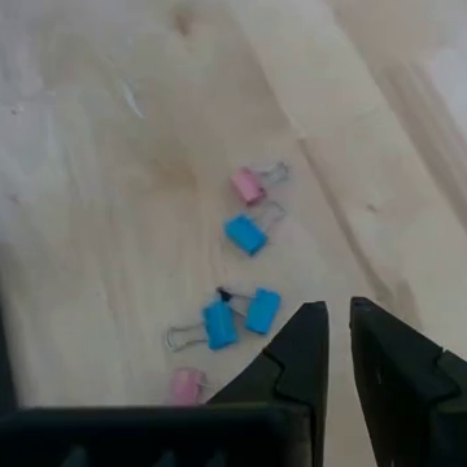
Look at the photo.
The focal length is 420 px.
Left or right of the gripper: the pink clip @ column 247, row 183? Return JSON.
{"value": "left"}
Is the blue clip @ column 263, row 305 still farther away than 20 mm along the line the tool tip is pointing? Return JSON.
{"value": true}
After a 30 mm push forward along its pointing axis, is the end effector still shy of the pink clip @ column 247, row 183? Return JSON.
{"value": true}
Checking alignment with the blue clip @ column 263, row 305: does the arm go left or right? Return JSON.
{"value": "left"}
